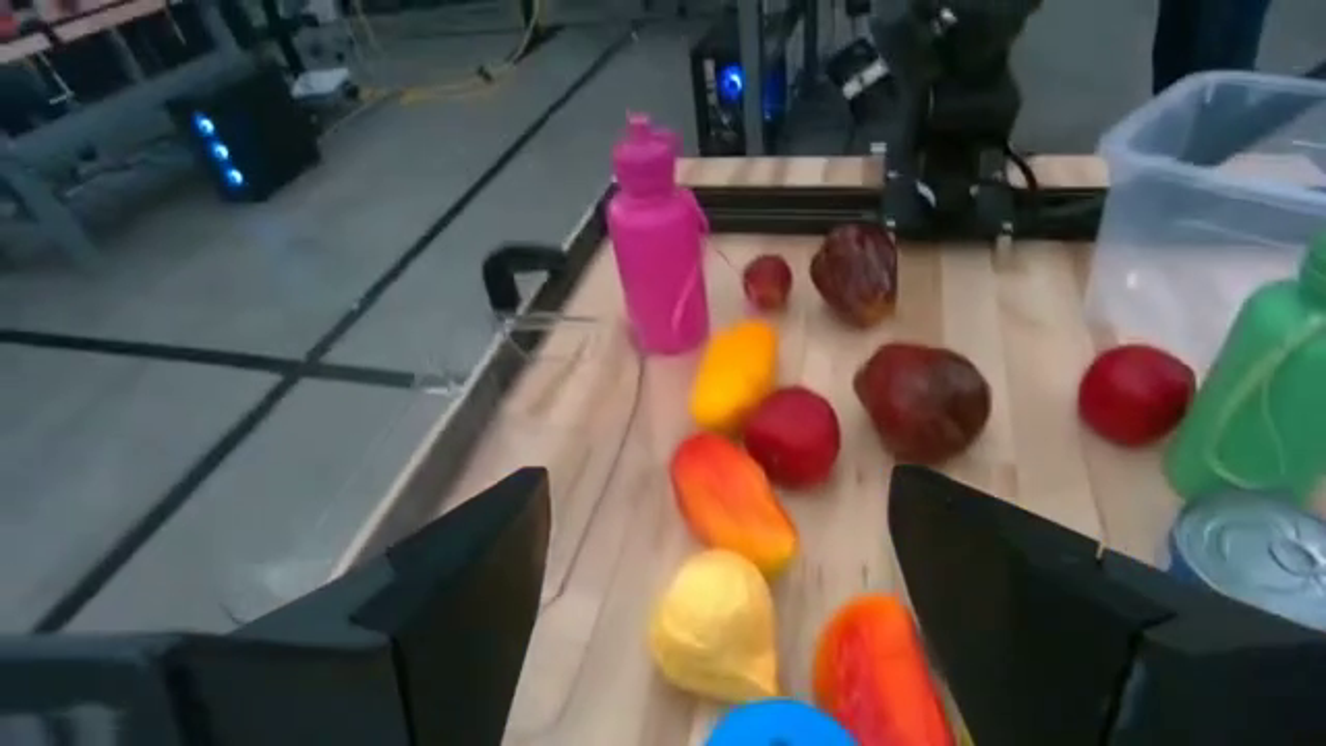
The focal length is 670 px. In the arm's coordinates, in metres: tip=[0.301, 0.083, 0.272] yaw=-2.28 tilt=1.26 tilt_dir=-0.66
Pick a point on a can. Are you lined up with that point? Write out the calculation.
Can: pixel (1246, 539)
Spot straight below the gripper: below the image
Error right in the image ≈ 0.268 m
Error up in the image ≈ 0.159 m
Image right, in the arm's axes = (cos(yaw), sin(yaw)) = (cos(-2.28), sin(-2.28)) = (-0.651, -0.759)
Image up, in the arm's axes = (-sin(yaw), cos(yaw)) = (0.759, -0.651)
Move = error right × image right + error up × image up = 0.268 × (-0.651, -0.759) + 0.159 × (0.759, -0.651) = (-0.054, -0.307) m
Target = tip + move = (0.301, 0.083) + (-0.054, -0.307) = (0.247, -0.224) m
Distance to move = √((-0.054)² + (-0.307)²) = 0.312 m
Lined up (within 0.02 m)? 0.312 ≥ 0.02, so no
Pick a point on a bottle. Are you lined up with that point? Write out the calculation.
Bottle: pixel (655, 218)
Spot straight below the gripper: below the image
Error right in the image ≈ -0.042 m
Error up in the image ≈ 0.402 m
Image right, in the arm's axes = (cos(yaw), sin(yaw)) = (cos(-2.28), sin(-2.28)) = (-0.651, -0.759)
Image up, in the arm's axes = (-sin(yaw), cos(yaw)) = (0.759, -0.651)
Move = error right × image right + error up × image up = -0.042 × (-0.651, -0.759) + 0.402 × (0.759, -0.651) = (0.332, -0.230) m
Target = tip + move = (0.301, 0.083) + (0.332, -0.230) = (0.633, -0.147) m
Distance to move = √(0.332² + (-0.230)²) = 0.404 m
Lined up (within 0.02 m)? 0.404 ≥ 0.02, so no
